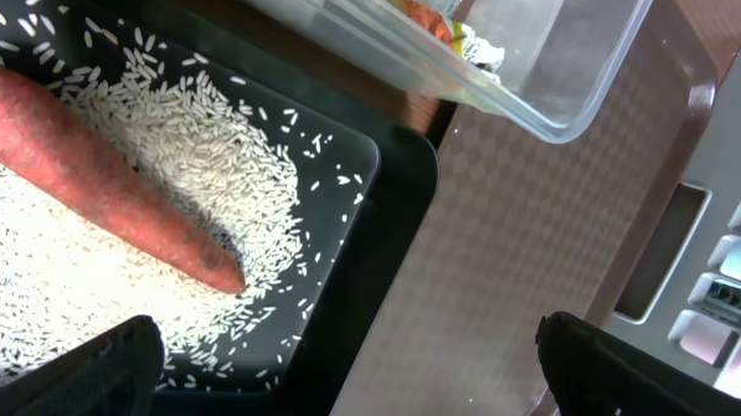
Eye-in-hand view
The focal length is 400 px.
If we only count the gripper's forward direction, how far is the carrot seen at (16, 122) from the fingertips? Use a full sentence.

Looking down the gripper's axis, the fingertips are behind the carrot seen at (16, 122) by 52 mm.

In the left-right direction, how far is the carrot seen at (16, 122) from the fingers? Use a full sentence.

The lateral move that lines the hand up with the carrot seen at (16, 122) is 104 mm left.

